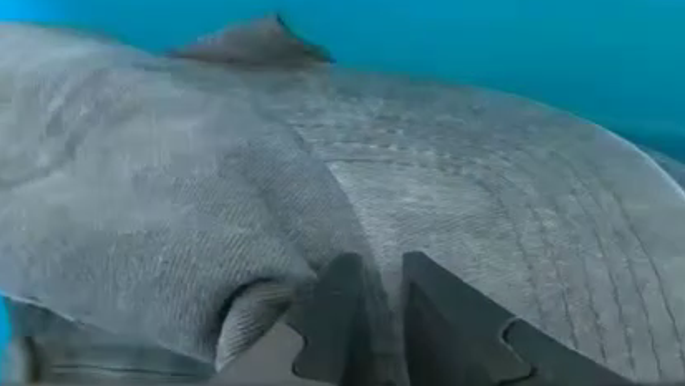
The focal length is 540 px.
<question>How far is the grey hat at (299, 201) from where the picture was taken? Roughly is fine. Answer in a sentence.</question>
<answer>The grey hat at (299, 201) has a depth from the camera of 11 cm.</answer>
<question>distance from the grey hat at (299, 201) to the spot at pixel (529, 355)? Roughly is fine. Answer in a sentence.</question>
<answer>The grey hat at (299, 201) and the spot at pixel (529, 355) sit about 6 cm from each other.</answer>
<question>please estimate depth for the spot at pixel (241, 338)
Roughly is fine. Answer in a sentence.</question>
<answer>The spot at pixel (241, 338) sits 10 cm from the camera.</answer>
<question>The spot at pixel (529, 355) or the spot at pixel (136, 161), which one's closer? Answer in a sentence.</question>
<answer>Checking the spot at pixel (136, 161) against the spot at pixel (529, 355), the one with less depth is the spot at pixel (529, 355).</answer>
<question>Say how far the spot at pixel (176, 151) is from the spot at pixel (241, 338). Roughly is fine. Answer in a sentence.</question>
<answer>As the crow flies, the spot at pixel (176, 151) to the spot at pixel (241, 338) is 4 cm.</answer>
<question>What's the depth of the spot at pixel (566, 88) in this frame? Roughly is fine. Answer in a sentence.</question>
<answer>Seen from the camera, the spot at pixel (566, 88) lies at a depth of 14 cm.</answer>
